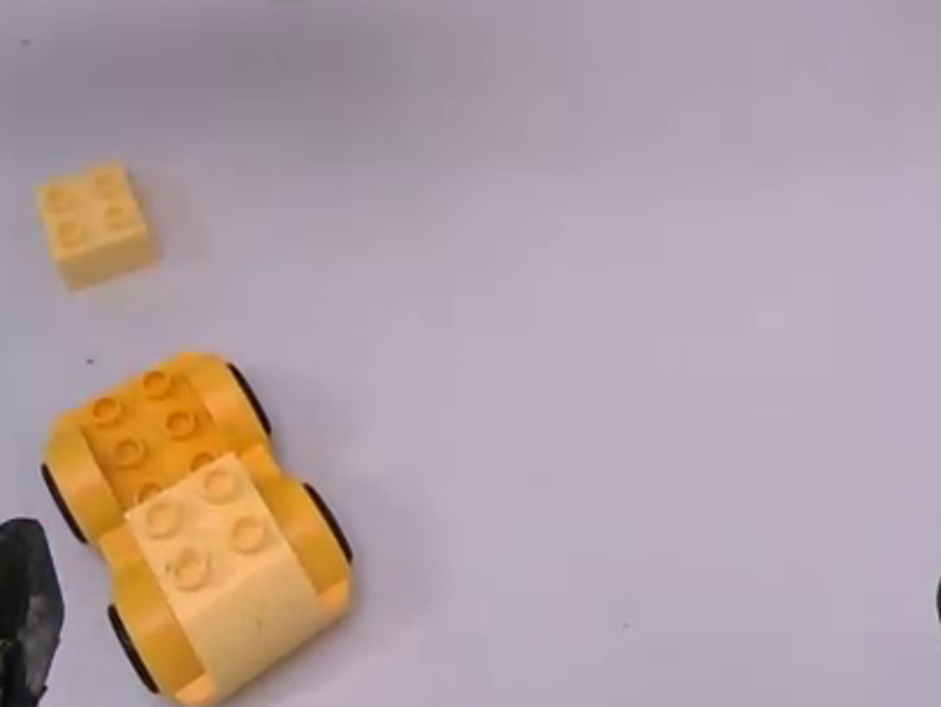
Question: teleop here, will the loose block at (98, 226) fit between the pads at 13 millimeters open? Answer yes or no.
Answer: No.

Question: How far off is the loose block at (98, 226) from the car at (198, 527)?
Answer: 126 millimeters.

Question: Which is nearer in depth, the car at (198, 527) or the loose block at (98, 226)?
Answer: The car.

